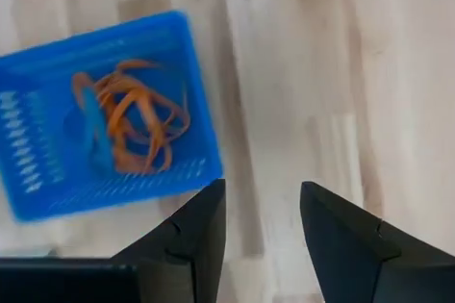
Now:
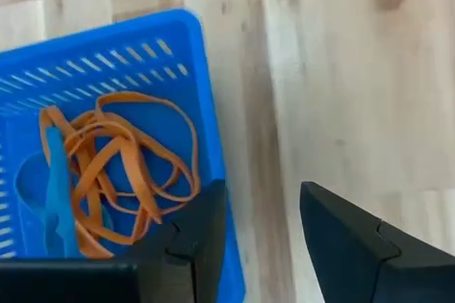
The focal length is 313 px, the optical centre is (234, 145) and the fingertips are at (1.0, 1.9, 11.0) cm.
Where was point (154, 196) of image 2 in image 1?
[159, 130]
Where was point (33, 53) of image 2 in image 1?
[70, 43]
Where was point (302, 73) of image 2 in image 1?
[253, 42]
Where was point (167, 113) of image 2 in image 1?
[166, 74]
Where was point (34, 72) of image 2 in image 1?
[70, 54]
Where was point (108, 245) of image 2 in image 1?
[133, 163]
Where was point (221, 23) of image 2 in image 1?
[196, 8]
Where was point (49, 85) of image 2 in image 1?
[82, 59]
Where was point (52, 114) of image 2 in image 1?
[82, 78]
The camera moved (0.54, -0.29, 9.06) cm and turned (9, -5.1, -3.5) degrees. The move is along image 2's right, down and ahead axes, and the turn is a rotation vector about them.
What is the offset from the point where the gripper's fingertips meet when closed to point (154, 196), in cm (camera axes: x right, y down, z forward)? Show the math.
In image 1: (159, 130)
Lens distortion: small
With the camera's turn undone = (159, 130) rotated by (-9, 5.1, 3.5) degrees = (187, 175)
Disparity in x = 187 − 154 = 33 px
Pixels from centre = 187 − 234 = -47 px
Depth = (focal length × move right − pixels from centre × move ahead) / disparity = (313 × 0.54 − (-47) × 9.06) / 33 = (169.02 − (-425.82)) / 33 = 594.84 / 33 = 18.0 cm
Right of the camera = (x − centre x) × depth / focal length = (154 − 234) × 18.0 / 313 = -4.6 cm
Down from the camera = (y − centre y) × depth / focal length = (196 − 145) × 18.0 / 313 = 2.9 cm
Offset = (right, down, depth) − fingertips = (-4.6, 2.9, 18.0) − (1.0, 1.9, 11.0) = (-5.6, 1.0, 7.0) cm
Would closing now pinch that exact spot? no
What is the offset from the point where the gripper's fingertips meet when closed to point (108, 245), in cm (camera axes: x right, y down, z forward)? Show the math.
In image 1: (133, 163)
Lens distortion: small
With the camera's turn undone = (133, 163) rotated by (-9, 5.1, 3.5) degrees = (159, 207)
Disparity in x = 159 − 108 = 51 px
Pixels from centre = 159 − 234 = -75 px
Depth = (focal length × move right − pixels from centre × move ahead) / disparity = (313 × 0.54 − (-75) × 9.06) / 51 = (169.02 − (-679.5)) / 51 = 848.52 / 51 = 16.6 cm
Right of the camera = (x − centre x) × depth / focal length = (108 − 234) × 16.6 / 313 = -6.7 cm
Down from the camera = (y − centre y) × depth / focal length = (245 − 145) × 16.6 / 313 = 5.3 cm
Offset = (right, down, depth) − fingertips = (-6.7, 5.3, 16.6) − (1.0, 1.9, 11.0) = (-7.7, 3.4, 5.6) cm
Would closing now pinch that exact spot? no
